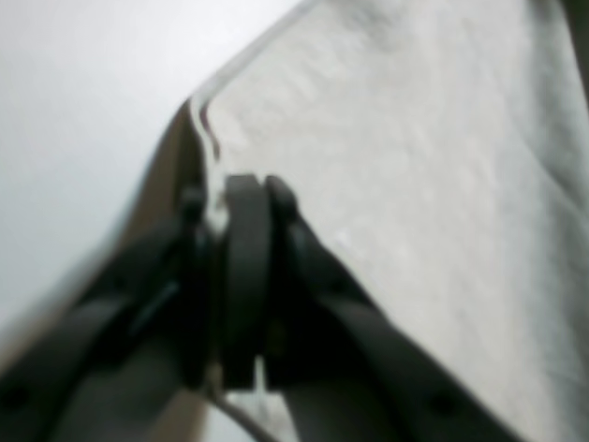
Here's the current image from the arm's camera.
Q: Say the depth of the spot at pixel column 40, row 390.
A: 2.3 inches
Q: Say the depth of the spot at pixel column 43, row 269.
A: 3.9 inches
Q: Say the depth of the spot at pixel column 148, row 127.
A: 4.4 inches
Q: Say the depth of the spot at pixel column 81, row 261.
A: 4.1 inches
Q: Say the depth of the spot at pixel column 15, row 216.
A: 3.8 inches
